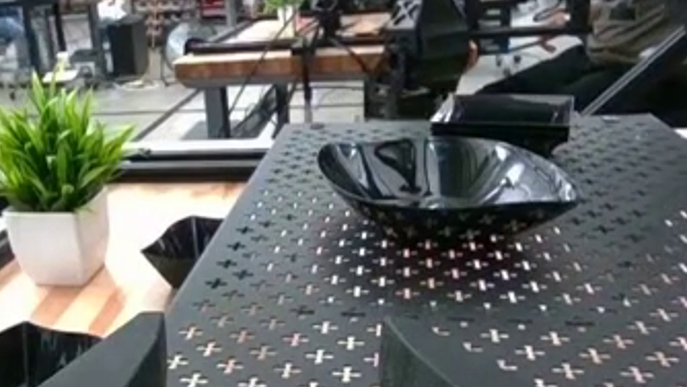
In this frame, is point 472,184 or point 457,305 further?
point 472,184

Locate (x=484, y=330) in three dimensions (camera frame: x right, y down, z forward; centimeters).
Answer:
(4.2, 4.3, 21.4)

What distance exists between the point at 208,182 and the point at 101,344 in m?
0.76

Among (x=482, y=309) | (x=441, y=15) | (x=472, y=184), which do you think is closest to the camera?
(x=482, y=309)

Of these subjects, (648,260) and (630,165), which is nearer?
(648,260)

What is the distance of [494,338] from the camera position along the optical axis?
0.21 meters

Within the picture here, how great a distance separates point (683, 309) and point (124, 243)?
52.0 centimetres

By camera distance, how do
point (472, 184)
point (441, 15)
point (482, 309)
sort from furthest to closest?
point (441, 15), point (472, 184), point (482, 309)

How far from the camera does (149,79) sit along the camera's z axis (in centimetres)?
476.3

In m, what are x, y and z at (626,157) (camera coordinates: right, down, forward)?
(0.136, -0.017, 0.356)

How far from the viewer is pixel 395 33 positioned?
0.71 m

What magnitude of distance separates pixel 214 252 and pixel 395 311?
0.09 metres

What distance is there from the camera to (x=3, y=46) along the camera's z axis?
14.945ft

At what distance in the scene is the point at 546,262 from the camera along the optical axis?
0.25m

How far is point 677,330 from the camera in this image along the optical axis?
8.32 inches

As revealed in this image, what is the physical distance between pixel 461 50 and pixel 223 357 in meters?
0.59

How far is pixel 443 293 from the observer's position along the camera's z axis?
23.6 cm

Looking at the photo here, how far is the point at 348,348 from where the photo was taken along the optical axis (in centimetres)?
20.5

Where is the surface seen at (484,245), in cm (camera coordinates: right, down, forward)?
(5.3, 2.1, 26.9)

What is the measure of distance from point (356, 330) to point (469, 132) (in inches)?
7.24

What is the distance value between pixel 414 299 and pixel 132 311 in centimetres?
33.7

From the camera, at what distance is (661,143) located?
37.2cm

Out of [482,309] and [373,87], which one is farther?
[373,87]
